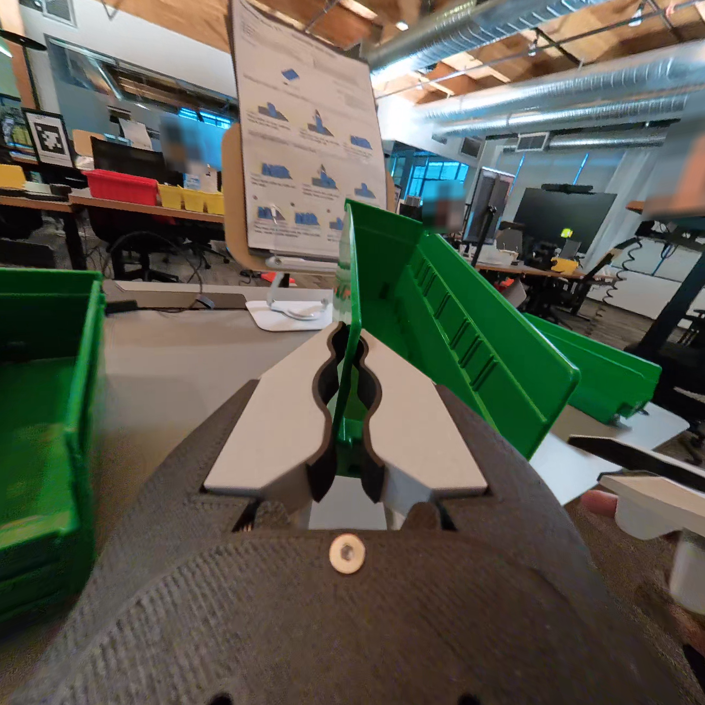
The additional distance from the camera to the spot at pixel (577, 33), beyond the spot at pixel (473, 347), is 3.4 metres.
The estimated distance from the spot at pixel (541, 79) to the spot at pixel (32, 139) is 6.0 metres.
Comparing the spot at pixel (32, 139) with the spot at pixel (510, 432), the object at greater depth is the spot at pixel (32, 139).
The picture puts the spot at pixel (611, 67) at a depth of 3.7 metres.
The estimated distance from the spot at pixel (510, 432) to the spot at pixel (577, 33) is 5.9 metres.
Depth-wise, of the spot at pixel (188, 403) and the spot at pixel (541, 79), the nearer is the spot at pixel (188, 403).
